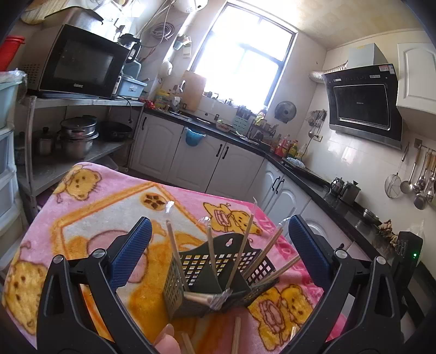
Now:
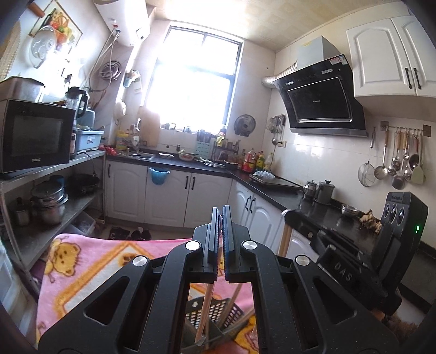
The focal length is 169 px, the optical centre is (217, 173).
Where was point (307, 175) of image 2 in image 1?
[336, 173]
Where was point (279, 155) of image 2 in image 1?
[312, 148]
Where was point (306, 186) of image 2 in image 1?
[335, 181]
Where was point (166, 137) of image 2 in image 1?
[206, 105]
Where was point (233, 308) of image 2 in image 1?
[263, 263]
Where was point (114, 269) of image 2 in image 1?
[133, 204]
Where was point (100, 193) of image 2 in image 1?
[130, 143]
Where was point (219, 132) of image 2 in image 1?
[259, 112]
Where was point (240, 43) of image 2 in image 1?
[294, 33]
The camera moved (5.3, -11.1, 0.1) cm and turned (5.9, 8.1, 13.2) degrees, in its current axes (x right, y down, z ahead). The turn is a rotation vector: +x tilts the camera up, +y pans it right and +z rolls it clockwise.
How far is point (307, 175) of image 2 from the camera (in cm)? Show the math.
Match in image 1: (336, 173)
Lens distortion: too large to triangulate
Depth ≈ 142.3 cm
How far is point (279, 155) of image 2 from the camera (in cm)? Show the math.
Match in image 1: (312, 148)
Lens distortion: too large to triangulate
Depth ≈ 188.7 cm
